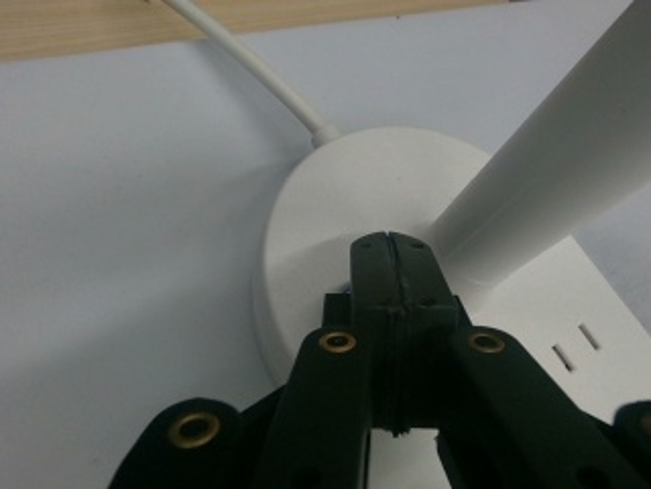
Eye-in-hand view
(1) What's the distance from my viewpoint to the tube at (605, 131)? Reply in plain English.
Solution: From the viewpoint of this photo, the tube at (605, 131) is 6.2 cm away.
(2) I want to know how far the spot at pixel (312, 280) is from the camera. Reply in plain English.
Solution: The spot at pixel (312, 280) has a depth from the camera of 11.0 cm.
(3) When you look at this picture and think about how far things are from the camera, which would you say is nearer, the spot at pixel (245, 147) or the spot at pixel (391, 339)? Reply in plain English.
Solution: Between the spot at pixel (245, 147) and the spot at pixel (391, 339), the lens is nearest to the spot at pixel (391, 339).
(4) The spot at pixel (411, 282) vs the spot at pixel (316, 239): is the first one farther from the camera?
Solution: No
(5) What is the distance between the camera and the spot at pixel (273, 94)? Reply in plain English.
Solution: The z-distance from the camera to the spot at pixel (273, 94) is 16.1 cm.
(6) Distance from the tube at (605, 131) to the spot at pixel (312, 280)? Reply in plain English.
Solution: The Euclidean distance from the spot at pixel (312, 280) to the tube at (605, 131) measures 7.0 cm.
(7) Can you tell how far the spot at pixel (23, 327) is from the camera? Reply in plain English.
Solution: The spot at pixel (23, 327) has a depth from the camera of 11.9 cm.
